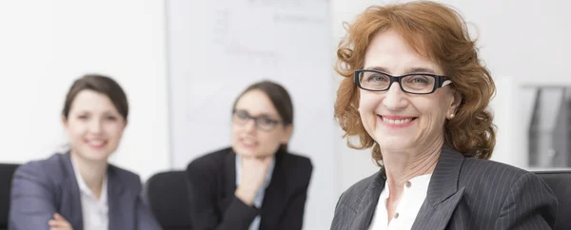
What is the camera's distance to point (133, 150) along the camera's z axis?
158 inches

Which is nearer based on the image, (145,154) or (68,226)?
(68,226)

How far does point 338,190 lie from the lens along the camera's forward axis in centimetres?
403

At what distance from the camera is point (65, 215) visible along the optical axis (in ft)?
9.03

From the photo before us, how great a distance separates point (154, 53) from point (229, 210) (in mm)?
1354

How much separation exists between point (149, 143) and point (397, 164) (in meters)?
2.80

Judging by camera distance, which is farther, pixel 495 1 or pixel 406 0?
pixel 495 1

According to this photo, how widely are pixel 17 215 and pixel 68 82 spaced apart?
4.93ft

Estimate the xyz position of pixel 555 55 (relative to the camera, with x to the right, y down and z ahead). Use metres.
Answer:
(1.80, -0.40, 4.38)

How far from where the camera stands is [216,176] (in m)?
3.29

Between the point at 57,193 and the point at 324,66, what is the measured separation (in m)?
1.83

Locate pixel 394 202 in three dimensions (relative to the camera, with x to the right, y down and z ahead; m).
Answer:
(0.25, 0.20, 1.48)

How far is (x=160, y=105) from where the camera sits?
405 cm

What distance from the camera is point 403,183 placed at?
1.46 metres

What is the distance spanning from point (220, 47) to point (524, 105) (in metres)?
2.01

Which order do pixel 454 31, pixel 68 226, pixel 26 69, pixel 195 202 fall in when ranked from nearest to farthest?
pixel 454 31 < pixel 68 226 < pixel 195 202 < pixel 26 69

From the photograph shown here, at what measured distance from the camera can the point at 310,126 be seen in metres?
3.97

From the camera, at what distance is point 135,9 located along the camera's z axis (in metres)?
4.04

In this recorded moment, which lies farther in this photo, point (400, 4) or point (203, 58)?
point (203, 58)

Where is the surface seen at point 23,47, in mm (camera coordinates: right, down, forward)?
(-1545, -401, 3869)

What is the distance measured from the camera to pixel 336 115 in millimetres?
1651

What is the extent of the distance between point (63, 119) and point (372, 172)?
220 cm

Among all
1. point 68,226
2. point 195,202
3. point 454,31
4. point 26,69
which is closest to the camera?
point 454,31
